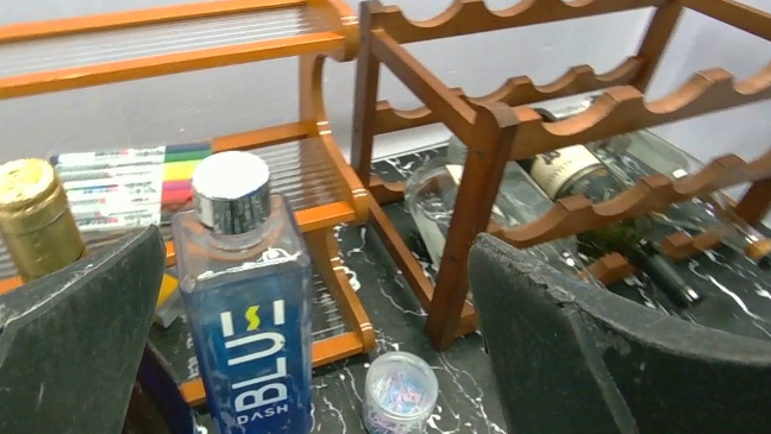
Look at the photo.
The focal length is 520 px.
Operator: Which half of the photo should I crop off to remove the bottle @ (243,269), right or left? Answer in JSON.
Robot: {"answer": "left"}
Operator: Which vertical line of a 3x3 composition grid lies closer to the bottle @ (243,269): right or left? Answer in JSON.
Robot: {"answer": "left"}
